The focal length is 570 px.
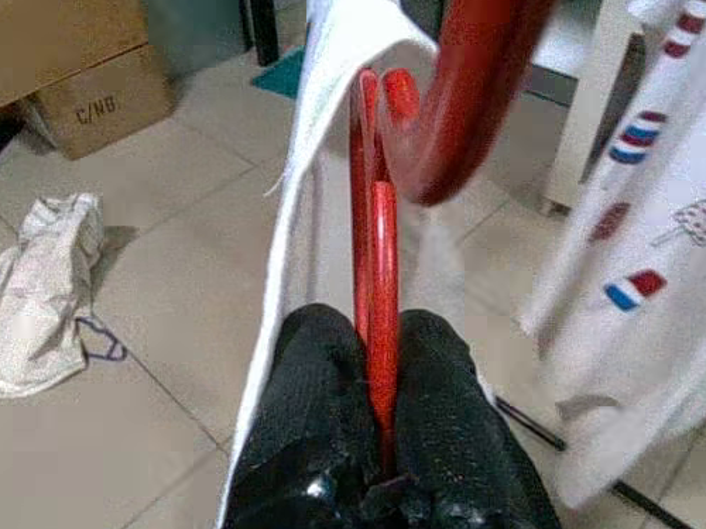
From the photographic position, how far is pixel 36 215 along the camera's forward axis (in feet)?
3.825

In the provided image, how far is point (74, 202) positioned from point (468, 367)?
1.206m

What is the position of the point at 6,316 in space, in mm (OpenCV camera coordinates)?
(-633, 95, 1004)

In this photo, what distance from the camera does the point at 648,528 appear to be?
2.607 feet

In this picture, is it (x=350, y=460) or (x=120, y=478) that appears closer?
(x=350, y=460)

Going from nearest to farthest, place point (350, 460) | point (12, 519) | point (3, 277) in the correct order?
1. point (350, 460)
2. point (12, 519)
3. point (3, 277)

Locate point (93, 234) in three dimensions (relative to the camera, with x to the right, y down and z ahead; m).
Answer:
(-0.506, -0.058, 1.089)

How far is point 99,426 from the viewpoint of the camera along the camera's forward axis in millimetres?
908

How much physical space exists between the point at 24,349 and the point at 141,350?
0.203m

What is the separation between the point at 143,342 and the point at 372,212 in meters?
1.032

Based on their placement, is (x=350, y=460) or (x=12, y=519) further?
(x=12, y=519)

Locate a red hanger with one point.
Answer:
[374,251]

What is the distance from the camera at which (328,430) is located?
63 mm

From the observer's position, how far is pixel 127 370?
977 mm

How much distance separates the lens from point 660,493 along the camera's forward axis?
0.826 meters

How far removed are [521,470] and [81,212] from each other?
3.811 ft

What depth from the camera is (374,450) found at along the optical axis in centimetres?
6.5

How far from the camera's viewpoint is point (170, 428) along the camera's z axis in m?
0.904

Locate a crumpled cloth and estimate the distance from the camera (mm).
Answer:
[34,295], 1019 mm
